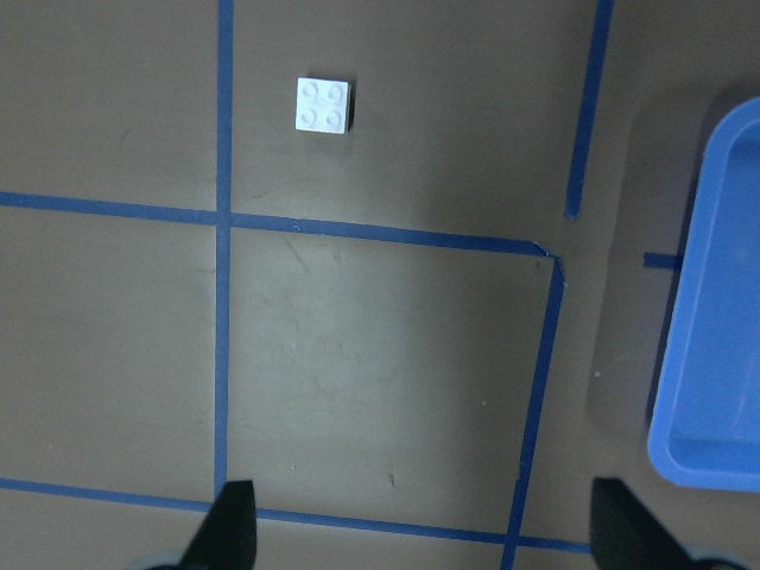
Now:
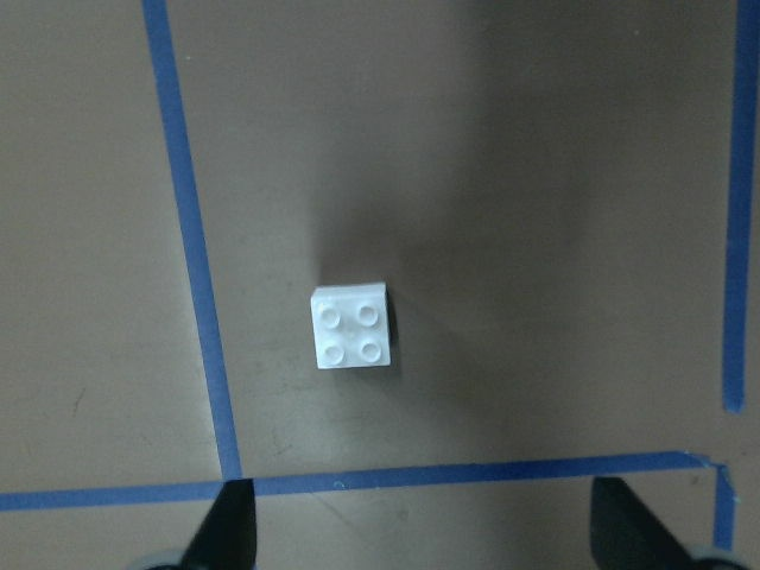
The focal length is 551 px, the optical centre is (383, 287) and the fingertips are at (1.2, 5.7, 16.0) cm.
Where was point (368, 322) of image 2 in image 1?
[334, 100]
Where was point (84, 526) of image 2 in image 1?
[113, 231]
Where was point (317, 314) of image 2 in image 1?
[301, 89]
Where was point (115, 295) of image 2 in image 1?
[164, 62]
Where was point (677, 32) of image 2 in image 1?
out of view
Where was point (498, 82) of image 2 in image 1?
out of view
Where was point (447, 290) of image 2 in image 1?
[389, 94]
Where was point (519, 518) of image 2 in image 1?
[418, 274]
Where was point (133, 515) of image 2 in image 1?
[148, 228]
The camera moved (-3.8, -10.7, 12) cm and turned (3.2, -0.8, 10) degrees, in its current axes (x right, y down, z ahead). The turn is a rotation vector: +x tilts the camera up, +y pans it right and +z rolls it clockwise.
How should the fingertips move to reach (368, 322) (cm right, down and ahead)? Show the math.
Match in image 1: (334, 100)
Lens distortion: small
Corrected for the turn = (334, 100) rotated by (-3.2, 0.8, -10) degrees = (314, 144)
Disparity in y = 144 - 322 = -178 px
Pixels from centre = 144 - 287 = -143 px
Depth = (focal length × move down - pixels from centre × move ahead) / disparity = (551 × (-10.7) - (-143) × 12) / (-178) = (-5895.7 - (-1716)) / (-178) = -4179.7 / (-178) = 23.5 cm
Right of the camera = (x - centre x) × depth / focal length = (368 - 383) × 23.5 / 551 = -0.6 cm
Down from the camera = (y - centre y) × depth / focal length = (322 - 287) × 23.5 / 551 = 1.5 cm
Offset = (right, down, depth) - fingertips = (-0.6, 1.5, 23.5) - (1.2, 5.7, 16.0) = (-1.8, -4.2, 7.5) cm
If I closed now, would that point be between the fingertips? no
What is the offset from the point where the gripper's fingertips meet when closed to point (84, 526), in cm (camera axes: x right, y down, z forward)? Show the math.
Match in image 1: (113, 231)
Lens distortion: small
Corrected for the turn = (113, 231) rotated by (-3.2, 0.8, -10) degrees = (120, 309)
Disparity in y = 309 - 526 = -217 px
Pixels from centre = 309 - 287 = 22 px
Depth = (focal length × move down - pixels from centre × move ahead) / disparity = (551 × (-10.7) - 22 × 12) / (-217) = (-5895.7 - 264) / (-217) = -6159.7 / (-217) = 28.4 cm
Right of the camera = (x - centre x) × depth / focal length = (84 - 383) × 28.4 / 551 = -15.4 cm
Down from the camera = (y - centre y) × depth / focal length = (526 - 287) × 28.4 / 551 = 12.3 cm
Offset = (right, down, depth) - fingertips = (-15.4, 12.3, 28.4) - (1.2, 5.7, 16.0) = (-16.6, 6.6, 12.4) cm
If I closed now, would that point be between the fingertips? no
